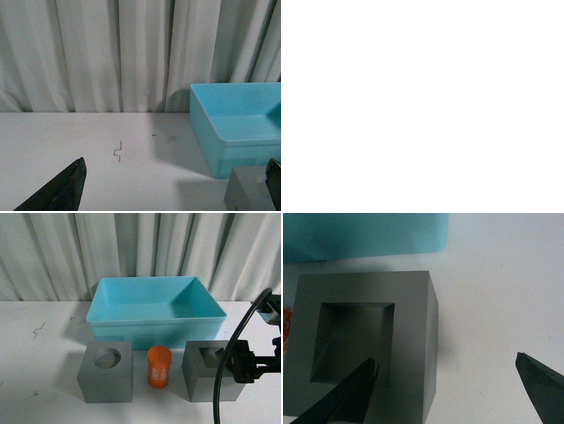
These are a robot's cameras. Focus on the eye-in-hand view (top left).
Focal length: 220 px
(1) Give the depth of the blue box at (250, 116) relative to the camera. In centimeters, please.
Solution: 60.9 centimeters
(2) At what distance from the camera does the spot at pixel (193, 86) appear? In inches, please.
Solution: 22.1 inches
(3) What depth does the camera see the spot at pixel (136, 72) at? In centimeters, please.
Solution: 56.2 centimeters
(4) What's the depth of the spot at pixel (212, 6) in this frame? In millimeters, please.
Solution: 475 millimeters
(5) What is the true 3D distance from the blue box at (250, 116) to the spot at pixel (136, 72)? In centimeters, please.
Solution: 34.5 centimeters
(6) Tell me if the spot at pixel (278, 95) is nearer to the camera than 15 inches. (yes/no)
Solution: no
